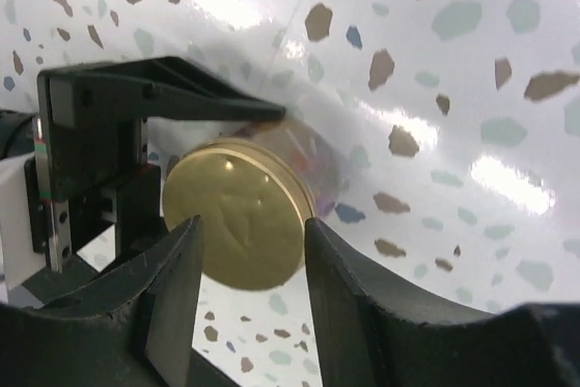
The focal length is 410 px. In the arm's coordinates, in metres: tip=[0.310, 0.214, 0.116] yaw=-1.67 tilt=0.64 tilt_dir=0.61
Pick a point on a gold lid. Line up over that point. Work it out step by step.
Gold lid: pixel (251, 200)
Going straight down, the gripper lands at: (296, 180)
Error right in the picture ≈ -0.020 m
Error up in the picture ≈ -0.012 m
Picture right, in the arm's axes = (cos(yaw), sin(yaw)) = (cos(-1.67), sin(-1.67)) = (-0.099, -0.995)
Picture up, in the arm's axes = (-sin(yaw), cos(yaw)) = (0.995, -0.099)
Move = error right × picture right + error up × picture up = -0.020 × (-0.099, -0.995) + (-0.012) × (0.995, -0.099) = (-0.010, 0.021) m
New position = tip + move = (0.310, 0.214) + (-0.010, 0.021) = (0.300, 0.235) m
Length of the move = √((-0.010)² + 0.021²) = 0.023 m
Already lined up (within 0.02 m)? 0.023 ≥ 0.02, so no
